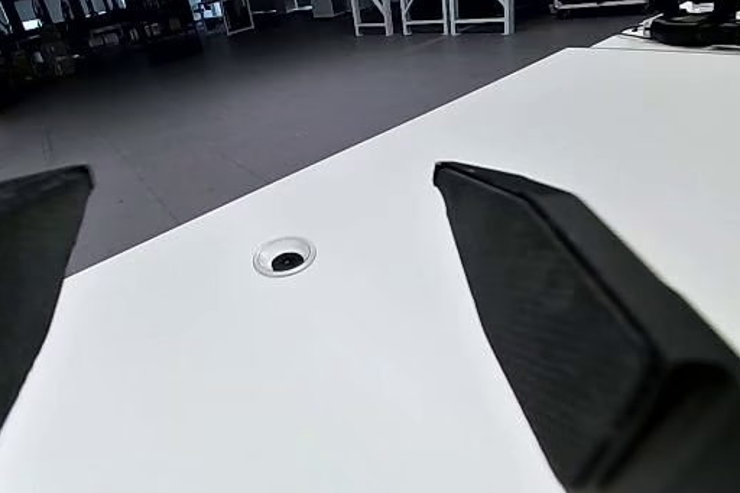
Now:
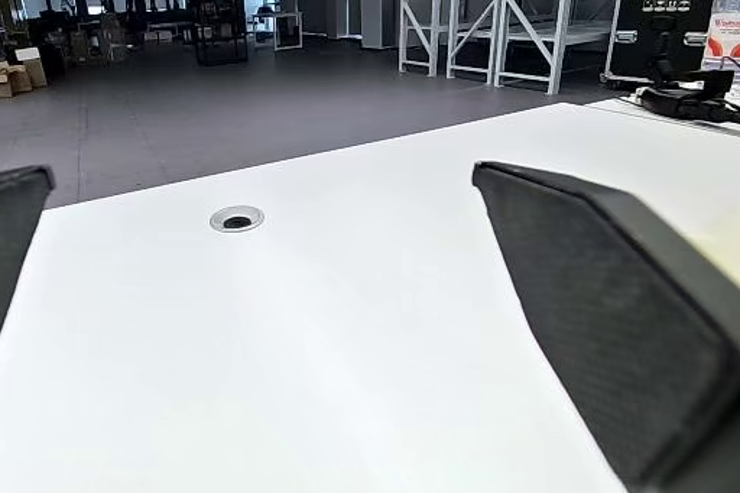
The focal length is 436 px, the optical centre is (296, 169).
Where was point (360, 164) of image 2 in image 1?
[383, 161]
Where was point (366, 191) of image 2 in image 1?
[403, 193]
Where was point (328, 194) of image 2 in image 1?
[365, 204]
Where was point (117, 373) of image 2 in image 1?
out of view
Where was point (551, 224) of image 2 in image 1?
on the gripper
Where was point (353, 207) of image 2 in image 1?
[397, 215]
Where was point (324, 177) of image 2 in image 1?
[351, 183]
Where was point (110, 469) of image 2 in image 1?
out of view
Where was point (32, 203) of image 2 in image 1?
on the gripper
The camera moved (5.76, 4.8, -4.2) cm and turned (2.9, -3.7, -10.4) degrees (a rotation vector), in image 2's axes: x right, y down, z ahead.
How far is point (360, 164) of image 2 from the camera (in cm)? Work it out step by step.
In image 1: (383, 161)
Lens distortion: small
Without the rotation = (383, 161) rotated by (-2.9, 3.7, 10.4) degrees = (411, 202)
Parallax in x = 411 - 360 = 51 px
Pixels from centre = 411 - 296 = 115 px
Depth = (focal length * move right - pixels from centre * move ahead) / parallax = (436 * 5.76 - 115 * (-4.2)) / 51 = (2511.36 - (-483)) / 51 = 2994.36 / 51 = 58.7 cm
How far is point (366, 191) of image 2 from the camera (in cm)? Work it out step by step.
In image 1: (403, 193)
Lens distortion: small
Without the rotation = (403, 193) rotated by (-2.9, 3.7, 10.4) degrees = (426, 238)
Parallax in x = 426 - 366 = 60 px
Pixels from centre = 426 - 296 = 130 px
Depth = (focal length * move right - pixels from centre * move ahead) / parallax = (436 * 5.76 - 130 * (-4.2)) / 60 = (2511.36 - (-546)) / 60 = 3057.36 / 60 = 51.0 cm
